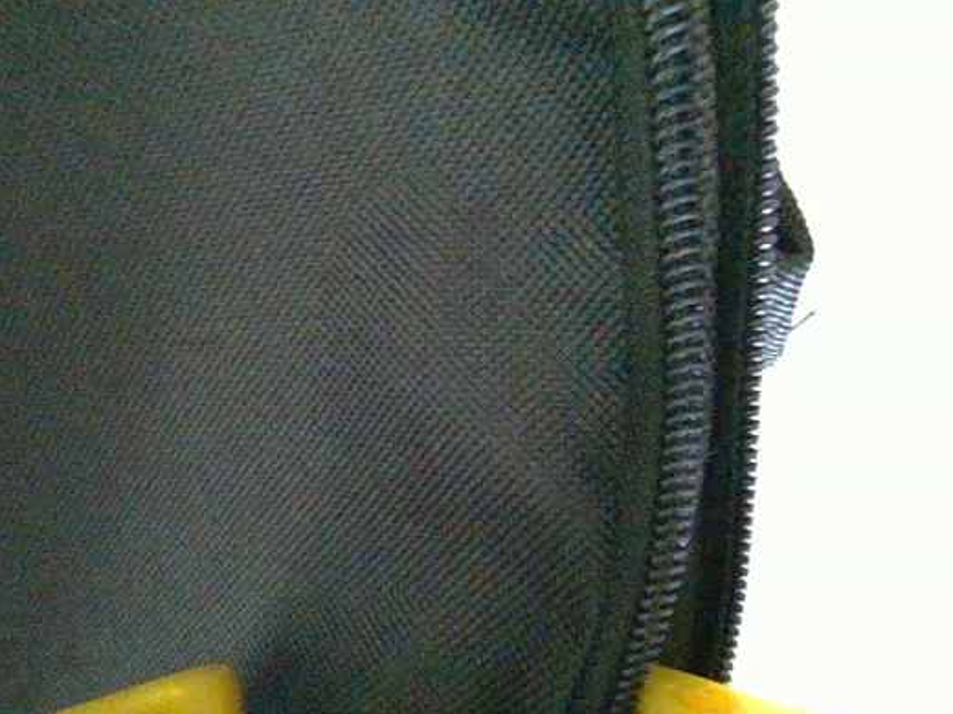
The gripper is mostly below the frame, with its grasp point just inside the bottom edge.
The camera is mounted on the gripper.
Does the TCP fall short of the bag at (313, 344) after 0.04 m along its heading? Reply YES or NO. NO
sideways offset the bag vs gripper
I need it in meters. Use a full sentence. For the fingers to line up with the bag, the hand should shift 0.014 m left.
How far to the left or right of where the gripper is pointing is the zip at (676, 21)? I need it in meters. Use a full sentence. Relative to the jaws, the side-to-side position of the zip at (676, 21) is 0.023 m right.
